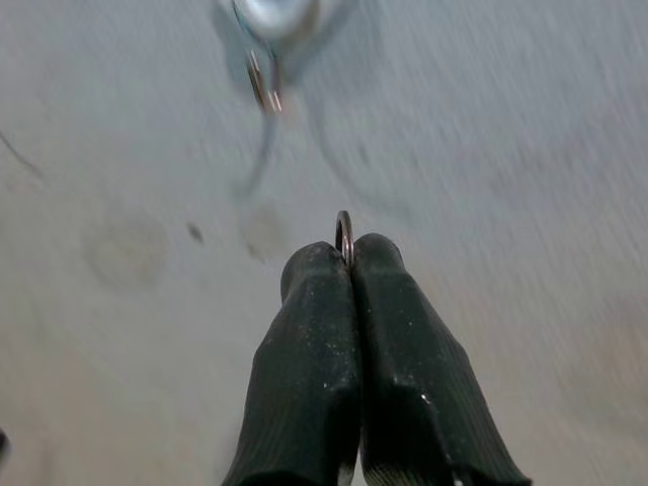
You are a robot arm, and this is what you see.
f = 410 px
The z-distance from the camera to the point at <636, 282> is 13 cm.
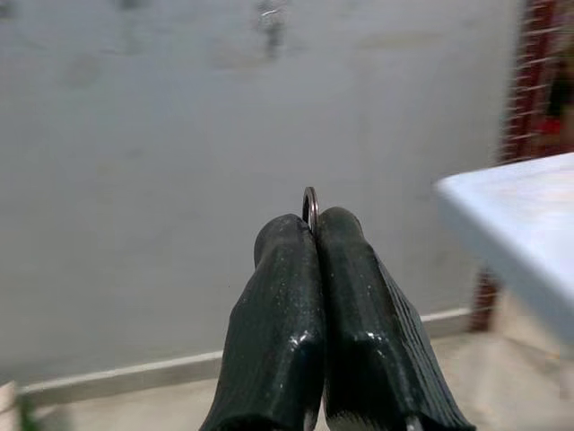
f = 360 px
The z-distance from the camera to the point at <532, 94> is 76 cm.
